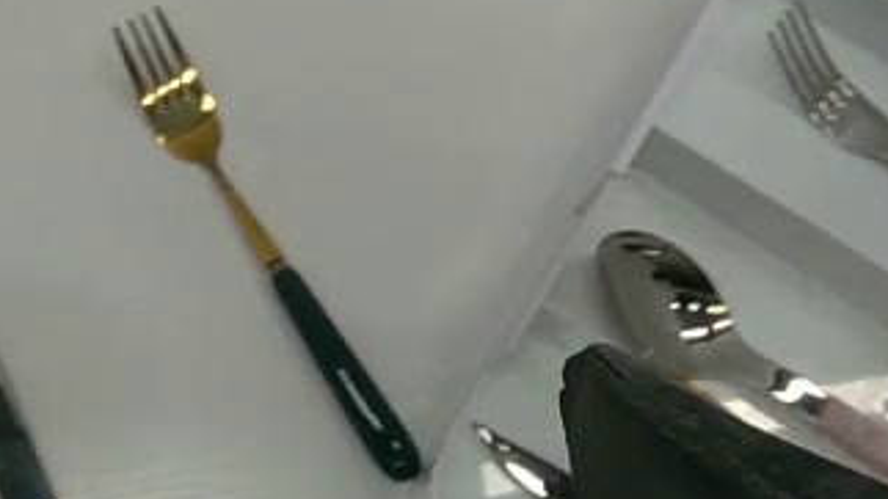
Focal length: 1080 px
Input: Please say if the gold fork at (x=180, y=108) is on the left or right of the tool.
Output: left
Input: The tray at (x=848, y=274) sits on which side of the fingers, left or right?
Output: right
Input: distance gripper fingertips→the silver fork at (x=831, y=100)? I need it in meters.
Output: 0.344 m
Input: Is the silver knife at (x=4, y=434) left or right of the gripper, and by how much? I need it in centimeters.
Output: 9.5 cm to the left
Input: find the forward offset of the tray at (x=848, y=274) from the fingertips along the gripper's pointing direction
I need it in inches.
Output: 6.2 in
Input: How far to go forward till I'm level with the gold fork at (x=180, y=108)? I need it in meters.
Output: 0.208 m
